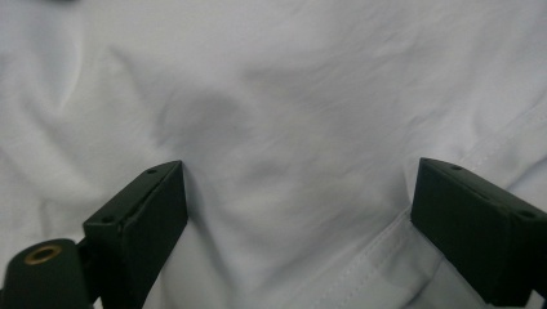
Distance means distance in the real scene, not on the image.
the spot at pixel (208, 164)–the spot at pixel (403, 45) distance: 103 millimetres
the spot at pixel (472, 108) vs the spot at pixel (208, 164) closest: the spot at pixel (208, 164)
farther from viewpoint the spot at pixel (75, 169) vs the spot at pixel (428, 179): the spot at pixel (75, 169)
